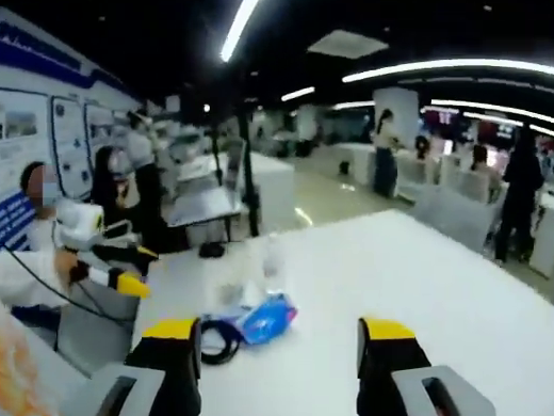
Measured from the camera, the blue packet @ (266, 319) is 45.3 centimeters away.
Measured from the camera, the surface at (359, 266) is 68.4 centimeters away.
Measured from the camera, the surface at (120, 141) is 304.8 centimeters away.
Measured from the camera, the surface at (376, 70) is 366.5 centimeters away.
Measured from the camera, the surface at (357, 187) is 438.6 centimeters away.
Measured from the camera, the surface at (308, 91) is 503.1 centimeters away.
